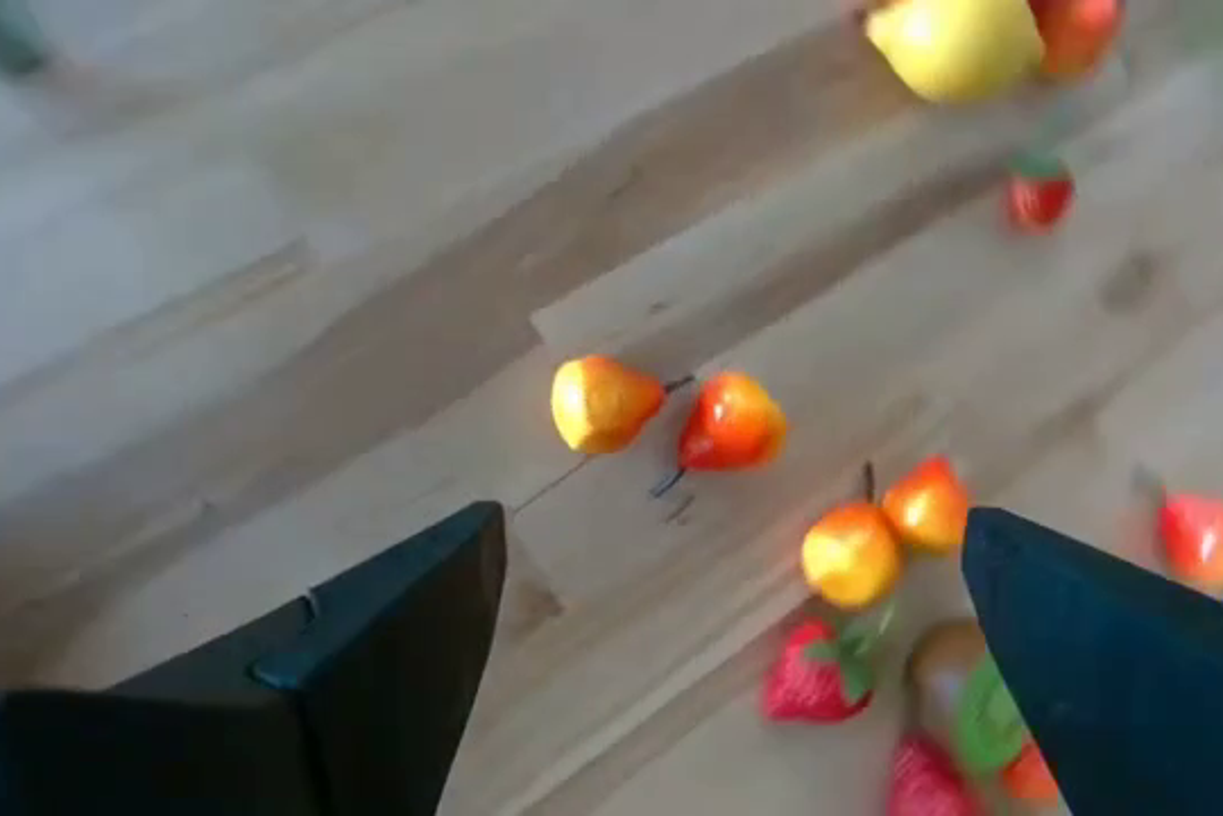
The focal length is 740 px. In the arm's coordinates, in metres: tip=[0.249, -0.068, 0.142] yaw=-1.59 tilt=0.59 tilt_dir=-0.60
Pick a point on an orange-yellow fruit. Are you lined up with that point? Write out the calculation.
Orange-yellow fruit: at (605, 397)
Where the gripper would land: (552, 526)
Offset right in the picture ≈ 0.008 m
Offset up in the picture ≈ 0.038 m
Picture right, in the arm's axes = (cos(yaw), sin(yaw)) = (cos(-1.59), sin(-1.59)) = (-0.019, -1.000)
Picture up, in the arm's axes = (-sin(yaw), cos(yaw)) = (1.000, -0.019)
Move = offset right × picture right + offset up × picture up = 0.008 × (-0.019, -1.000) + 0.038 × (1.000, -0.019) = (0.038, -0.009) m
New position = tip + move = (0.249, -0.068) + (0.038, -0.009) = (0.287, -0.077) m
Distance to move = √(0.038² + (-0.009)²) = 0.039 m
Lined up (within 0.02 m)? 0.039 ≥ 0.02, so no
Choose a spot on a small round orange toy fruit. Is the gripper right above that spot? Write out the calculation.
Small round orange toy fruit: at (852, 547)
Where the gripper would land: (552, 526)
Offset right in the picture ≈ 0.089 m
Offset up in the picture ≈ -0.006 m
Picture right, in the arm's axes = (cos(yaw), sin(yaw)) = (cos(-1.59), sin(-1.59)) = (-0.019, -1.000)
Picture up, in the arm's axes = (-sin(yaw), cos(yaw)) = (1.000, -0.019)
Move = offset right × picture right + offset up × picture up = 0.089 × (-0.019, -1.000) + (-0.006) × (1.000, -0.019) = (-0.008, -0.089) m
New position = tip + move = (0.249, -0.068) + (-0.008, -0.089) = (0.241, -0.157) m
Distance to move = √((-0.008)² + (-0.089)²) = 0.089 m
Lined up (within 0.02 m)? 0.089 ≥ 0.02, so no
